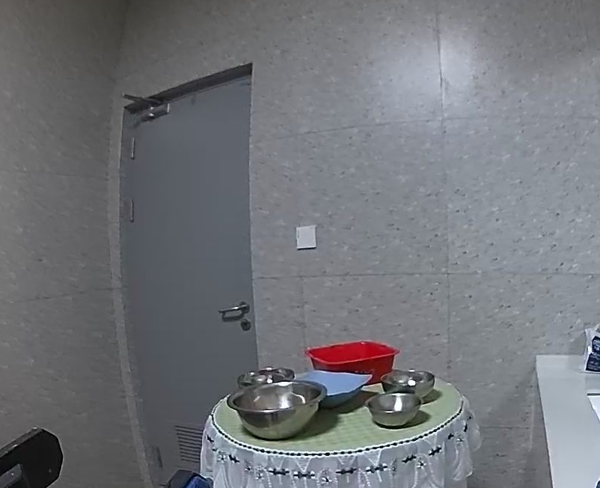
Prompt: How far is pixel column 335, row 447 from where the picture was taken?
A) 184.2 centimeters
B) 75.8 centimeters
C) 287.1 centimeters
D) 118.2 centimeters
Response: B

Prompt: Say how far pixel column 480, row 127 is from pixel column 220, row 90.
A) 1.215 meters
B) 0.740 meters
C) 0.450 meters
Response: A

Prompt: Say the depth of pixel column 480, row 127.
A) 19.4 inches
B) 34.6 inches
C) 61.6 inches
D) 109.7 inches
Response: C

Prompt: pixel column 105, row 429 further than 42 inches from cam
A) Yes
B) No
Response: A

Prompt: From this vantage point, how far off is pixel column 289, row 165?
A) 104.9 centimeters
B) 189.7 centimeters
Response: B

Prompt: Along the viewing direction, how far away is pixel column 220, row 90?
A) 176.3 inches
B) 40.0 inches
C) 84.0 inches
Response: C

